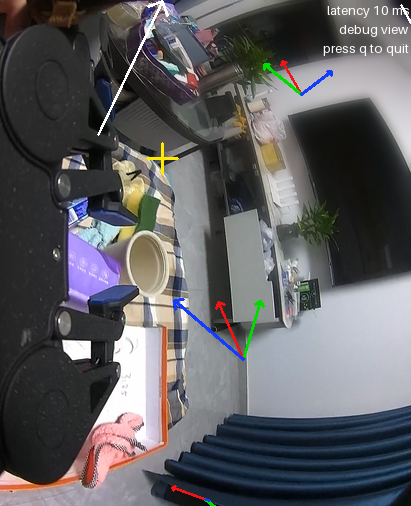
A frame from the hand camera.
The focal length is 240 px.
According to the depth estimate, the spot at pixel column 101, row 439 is 9.3 inches from the camera.
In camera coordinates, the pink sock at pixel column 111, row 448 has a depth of 9.0 inches.
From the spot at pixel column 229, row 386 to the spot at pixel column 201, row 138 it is 61.0 inches.
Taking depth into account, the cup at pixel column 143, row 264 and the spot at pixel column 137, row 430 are 12.0 inches apart.
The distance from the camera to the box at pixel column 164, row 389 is 14.5 inches.
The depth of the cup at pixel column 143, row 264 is 13.9 inches.
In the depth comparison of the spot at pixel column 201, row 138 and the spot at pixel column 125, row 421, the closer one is the spot at pixel column 125, row 421.
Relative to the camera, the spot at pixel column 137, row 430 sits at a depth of 13.0 inches.
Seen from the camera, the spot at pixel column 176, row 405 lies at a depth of 16.5 inches.
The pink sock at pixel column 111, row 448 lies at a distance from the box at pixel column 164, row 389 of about 6.1 inches.
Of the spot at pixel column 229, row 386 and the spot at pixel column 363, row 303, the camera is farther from the spot at pixel column 229, row 386.
